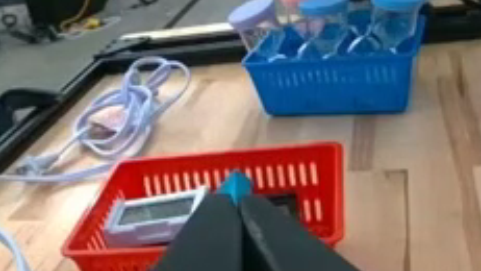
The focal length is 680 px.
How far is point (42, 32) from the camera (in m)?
4.443
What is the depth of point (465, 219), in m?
0.422
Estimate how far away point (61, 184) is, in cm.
58.7
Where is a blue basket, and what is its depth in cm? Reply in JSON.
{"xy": [344, 84], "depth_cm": 58.8}
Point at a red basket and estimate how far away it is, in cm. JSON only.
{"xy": [296, 169], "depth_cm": 43.3}
